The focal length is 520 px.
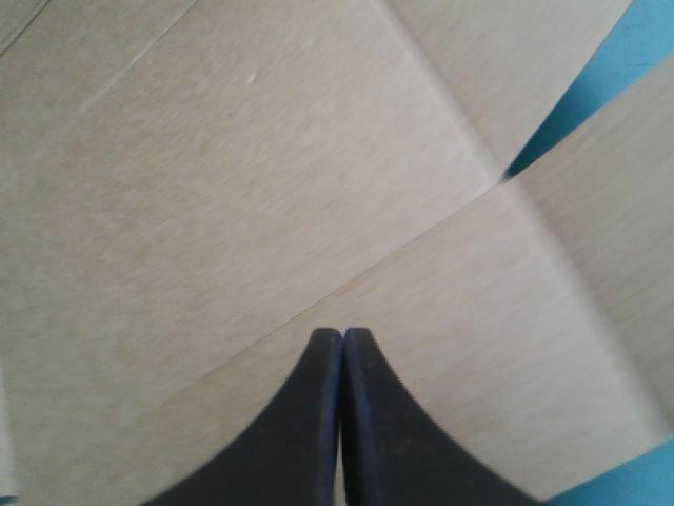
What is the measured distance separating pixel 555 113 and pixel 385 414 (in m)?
0.203

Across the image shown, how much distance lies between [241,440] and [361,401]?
0.022 meters

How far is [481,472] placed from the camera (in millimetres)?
67

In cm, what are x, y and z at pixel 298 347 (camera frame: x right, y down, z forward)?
(-1.7, 5.6, 24.4)

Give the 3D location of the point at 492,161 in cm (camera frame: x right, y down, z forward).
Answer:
(7.1, -3.0, 23.8)

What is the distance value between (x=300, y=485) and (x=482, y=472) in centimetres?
2.4

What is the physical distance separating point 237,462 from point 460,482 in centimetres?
2.8

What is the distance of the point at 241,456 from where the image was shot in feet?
0.229

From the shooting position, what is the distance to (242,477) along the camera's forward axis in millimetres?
64

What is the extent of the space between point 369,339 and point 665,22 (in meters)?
0.224

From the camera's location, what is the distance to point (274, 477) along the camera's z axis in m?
0.065

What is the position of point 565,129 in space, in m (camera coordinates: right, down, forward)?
(0.104, -0.045, 0.238)

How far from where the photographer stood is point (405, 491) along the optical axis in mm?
62

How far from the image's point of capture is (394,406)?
8.5 centimetres

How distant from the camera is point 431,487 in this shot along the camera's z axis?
6.3 cm

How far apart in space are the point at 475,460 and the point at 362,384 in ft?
0.084

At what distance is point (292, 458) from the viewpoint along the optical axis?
0.070m

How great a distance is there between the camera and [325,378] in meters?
0.094
